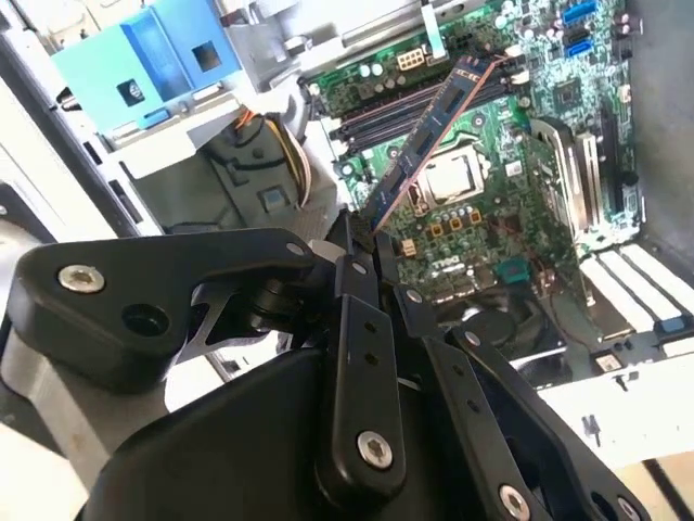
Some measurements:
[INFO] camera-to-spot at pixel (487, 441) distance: 73 mm
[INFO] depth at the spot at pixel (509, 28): 325 mm
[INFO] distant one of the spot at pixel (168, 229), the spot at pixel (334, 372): the spot at pixel (168, 229)
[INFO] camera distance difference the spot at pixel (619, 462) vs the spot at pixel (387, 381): 509 mm
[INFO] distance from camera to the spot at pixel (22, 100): 207 mm
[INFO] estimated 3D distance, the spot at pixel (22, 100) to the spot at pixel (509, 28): 322 mm
